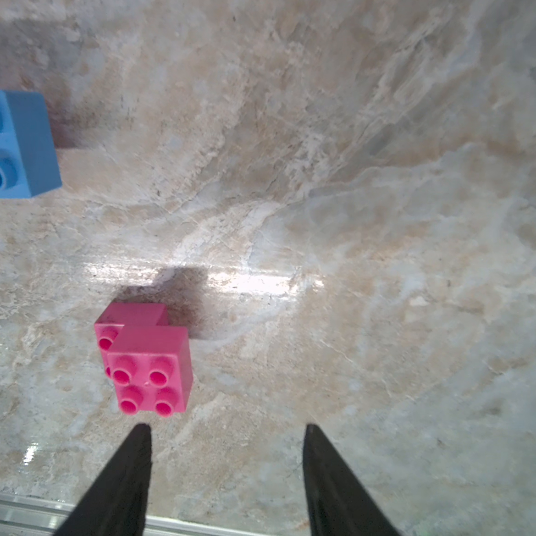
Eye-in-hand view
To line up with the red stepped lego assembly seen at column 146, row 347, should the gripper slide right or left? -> left
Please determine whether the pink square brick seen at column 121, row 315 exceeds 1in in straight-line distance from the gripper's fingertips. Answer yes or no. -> yes
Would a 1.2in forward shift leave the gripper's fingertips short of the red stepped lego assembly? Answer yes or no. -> yes
